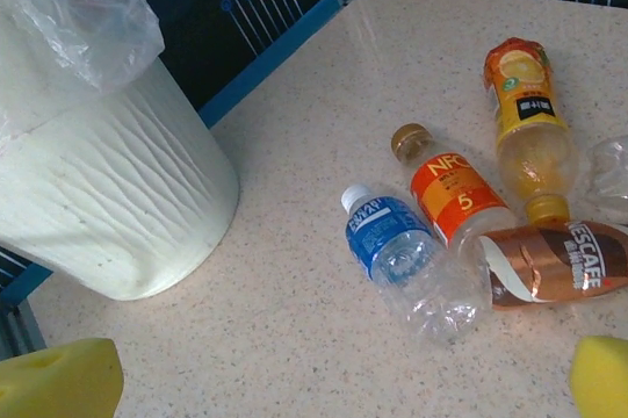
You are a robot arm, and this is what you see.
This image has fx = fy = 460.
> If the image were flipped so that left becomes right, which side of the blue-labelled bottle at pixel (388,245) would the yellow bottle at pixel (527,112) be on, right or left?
left
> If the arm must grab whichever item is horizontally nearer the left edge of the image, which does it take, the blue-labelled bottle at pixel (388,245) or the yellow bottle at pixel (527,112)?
the blue-labelled bottle
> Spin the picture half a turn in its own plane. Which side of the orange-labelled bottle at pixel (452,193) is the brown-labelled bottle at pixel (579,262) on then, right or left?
left
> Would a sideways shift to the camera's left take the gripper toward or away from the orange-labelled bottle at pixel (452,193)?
away from
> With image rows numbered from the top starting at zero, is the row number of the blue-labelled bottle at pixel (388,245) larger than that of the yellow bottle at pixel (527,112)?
yes
